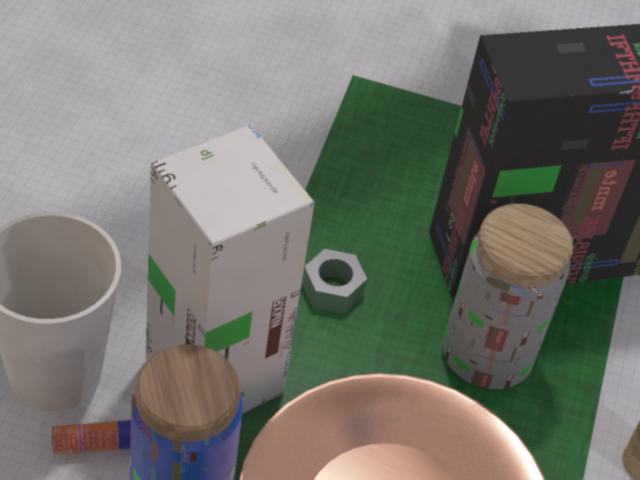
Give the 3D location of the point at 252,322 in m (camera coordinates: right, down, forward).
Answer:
(-0.041, 0.050, 0.873)

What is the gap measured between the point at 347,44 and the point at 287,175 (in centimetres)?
39.3

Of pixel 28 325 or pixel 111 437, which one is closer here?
pixel 28 325

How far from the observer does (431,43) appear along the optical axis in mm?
1208

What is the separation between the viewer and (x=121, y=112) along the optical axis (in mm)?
1118

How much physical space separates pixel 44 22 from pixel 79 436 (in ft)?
1.333

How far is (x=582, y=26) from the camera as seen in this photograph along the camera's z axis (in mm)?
1243

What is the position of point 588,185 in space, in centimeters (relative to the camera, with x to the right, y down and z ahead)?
(18.0, -3.7, 96.7)

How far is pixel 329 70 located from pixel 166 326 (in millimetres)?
345

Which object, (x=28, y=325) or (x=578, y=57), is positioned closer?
(x=28, y=325)

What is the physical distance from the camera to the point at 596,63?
914 millimetres

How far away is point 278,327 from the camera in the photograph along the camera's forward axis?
89.6 cm

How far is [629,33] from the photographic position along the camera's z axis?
0.936 m

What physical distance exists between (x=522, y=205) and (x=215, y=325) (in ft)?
0.711

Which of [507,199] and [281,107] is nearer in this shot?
[507,199]

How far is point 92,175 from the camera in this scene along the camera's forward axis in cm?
107.4

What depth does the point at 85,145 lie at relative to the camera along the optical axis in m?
1.092
